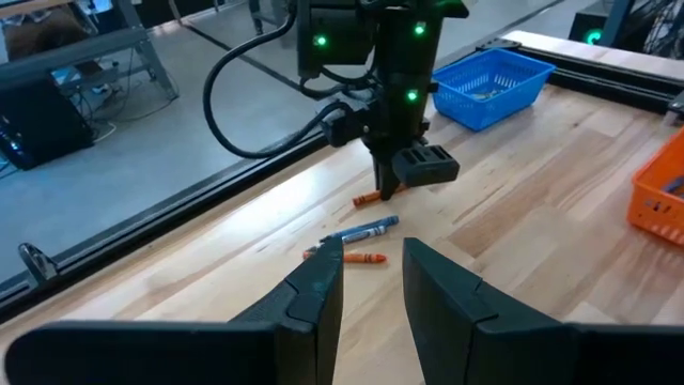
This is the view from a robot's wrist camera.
Determine whether the gripper is lined up with the blue crayon located at (x=390, y=220) to a tolerance of 50 mm. Yes or no?
No.
Determine whether the gripper is lined up with the orange-red crayon located at (x=369, y=198) to a tolerance of 40 mm. Yes or no?
No.
Along the gripper's pointing direction, would the blue crayon located at (x=390, y=220) lie beyond a 570 mm advance? Yes or no?
No.
How far must the arm move sideways so the gripper is aligned with the red basket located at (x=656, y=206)? (Unit: millimeters)
276 mm to the right.
I'd like the distance from the camera to the orange-red crayon located at (x=369, y=198). (Unit: millimeters)
421 mm.
